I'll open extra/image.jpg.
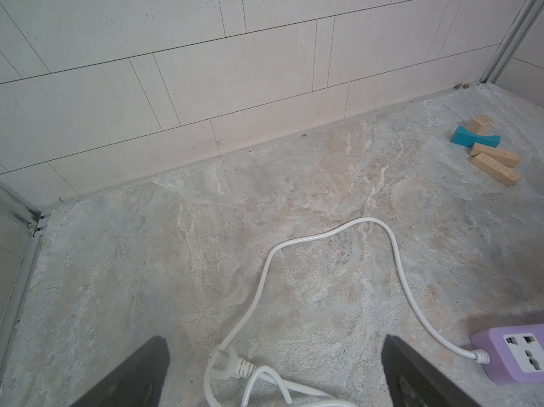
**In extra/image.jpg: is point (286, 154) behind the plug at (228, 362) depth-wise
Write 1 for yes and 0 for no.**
1

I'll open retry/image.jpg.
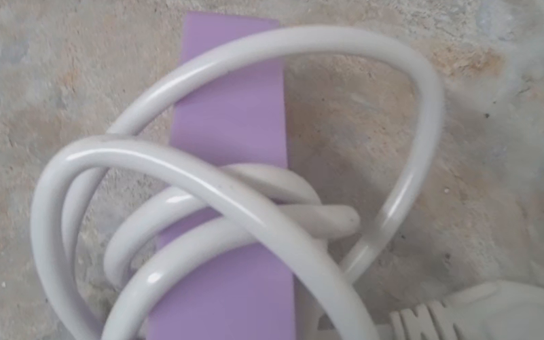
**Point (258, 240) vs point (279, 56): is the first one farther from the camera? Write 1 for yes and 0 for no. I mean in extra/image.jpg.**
0

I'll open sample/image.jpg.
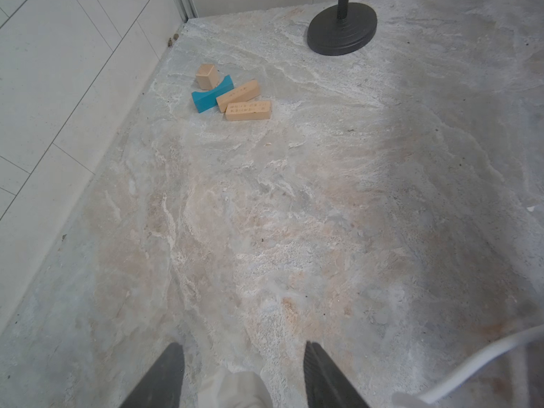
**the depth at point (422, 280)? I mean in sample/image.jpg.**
Somewhere near 26.3 centimeters.

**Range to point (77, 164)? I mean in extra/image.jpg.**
I'd say 44.4 centimeters.

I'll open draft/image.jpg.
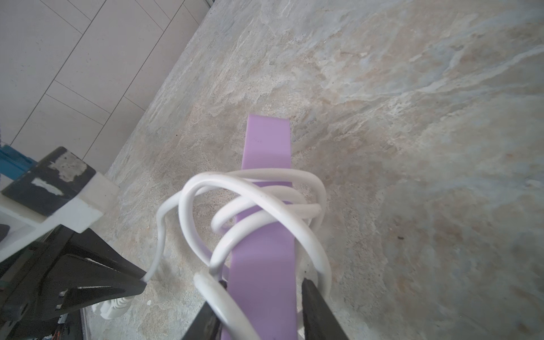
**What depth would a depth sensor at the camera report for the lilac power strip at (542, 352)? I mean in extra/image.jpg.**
Approximately 23.6 centimeters.

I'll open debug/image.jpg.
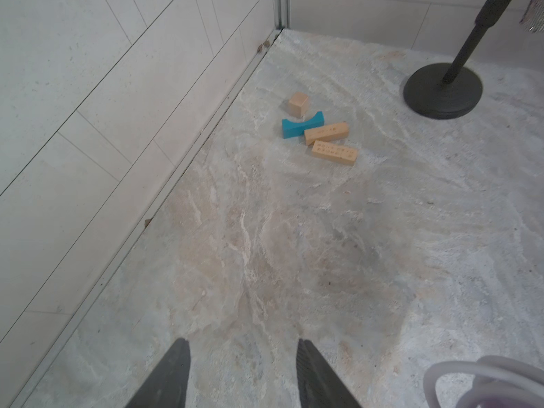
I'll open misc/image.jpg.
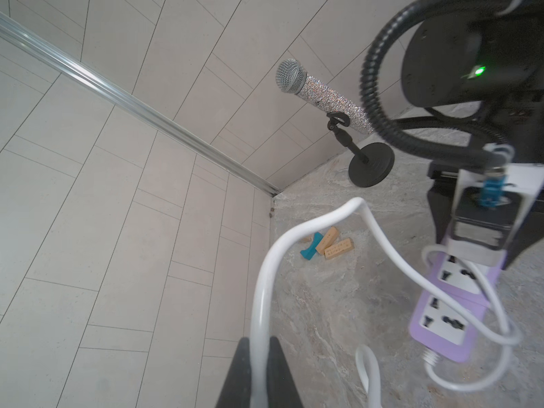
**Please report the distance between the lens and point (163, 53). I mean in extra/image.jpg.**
About 39.1 centimeters from the camera.

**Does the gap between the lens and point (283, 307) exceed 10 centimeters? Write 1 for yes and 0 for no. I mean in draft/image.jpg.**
0

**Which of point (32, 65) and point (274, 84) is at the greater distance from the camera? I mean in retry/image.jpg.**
I think point (32, 65).

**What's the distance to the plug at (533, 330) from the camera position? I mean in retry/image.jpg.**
Maybe 14.1 centimeters.

